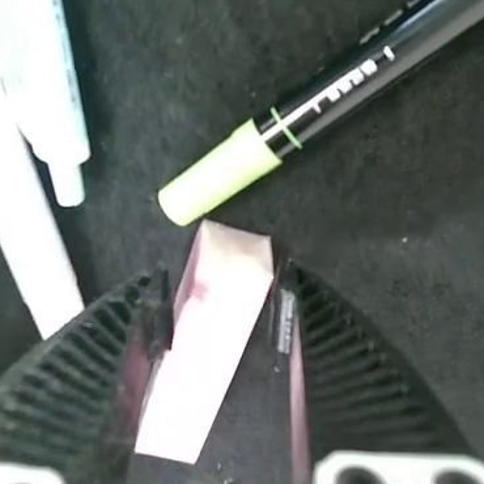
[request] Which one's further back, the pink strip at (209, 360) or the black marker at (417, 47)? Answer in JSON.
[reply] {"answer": "pink strip"}
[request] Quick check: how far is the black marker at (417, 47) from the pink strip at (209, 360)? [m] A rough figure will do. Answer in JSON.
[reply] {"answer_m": 0.08}
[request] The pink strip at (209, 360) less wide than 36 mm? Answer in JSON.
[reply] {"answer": true}
